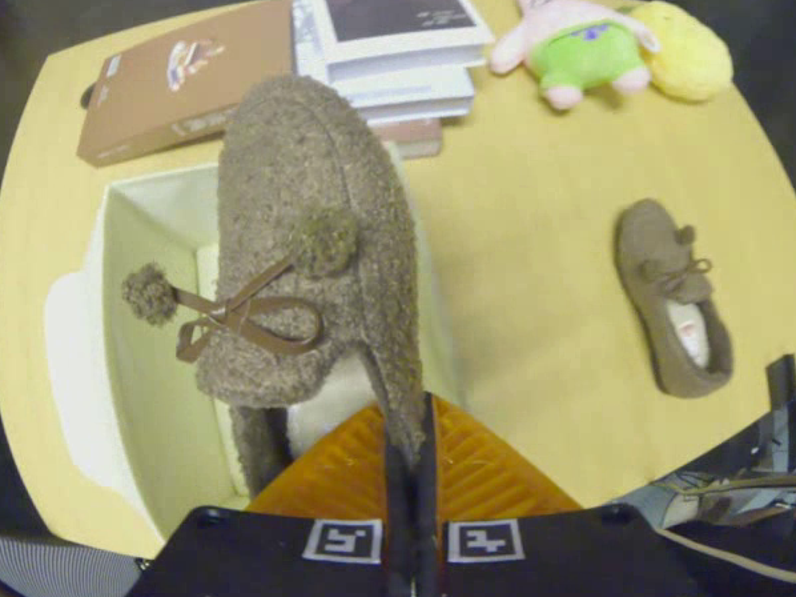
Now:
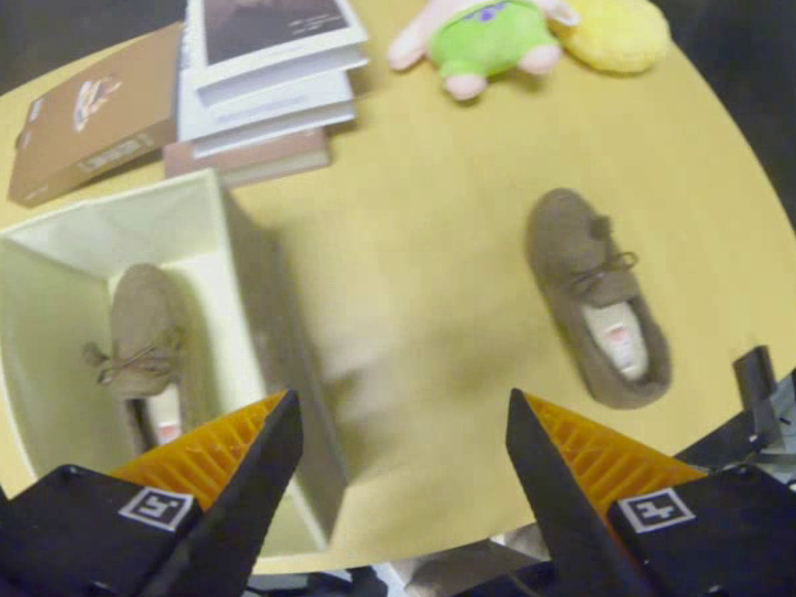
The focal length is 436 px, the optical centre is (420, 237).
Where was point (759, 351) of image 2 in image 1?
[787, 358]
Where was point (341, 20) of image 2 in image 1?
[467, 19]
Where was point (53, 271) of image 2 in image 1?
[153, 234]
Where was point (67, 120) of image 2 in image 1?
[157, 79]
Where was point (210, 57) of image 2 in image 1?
[338, 35]
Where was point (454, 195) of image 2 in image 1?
[550, 194]
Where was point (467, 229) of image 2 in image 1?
[561, 227]
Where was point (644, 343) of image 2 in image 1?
[708, 339]
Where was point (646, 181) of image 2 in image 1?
[706, 199]
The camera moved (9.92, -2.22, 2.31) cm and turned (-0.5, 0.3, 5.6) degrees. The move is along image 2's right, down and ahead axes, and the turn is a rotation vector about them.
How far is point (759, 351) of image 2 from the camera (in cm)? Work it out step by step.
In image 1: (787, 358)
Lens distortion: too large to triangulate
Estimated depth: about 38.4 cm
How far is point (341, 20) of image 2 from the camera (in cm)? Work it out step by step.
In image 1: (467, 19)
Lens distortion: too large to triangulate
Estimated depth: about 37.5 cm
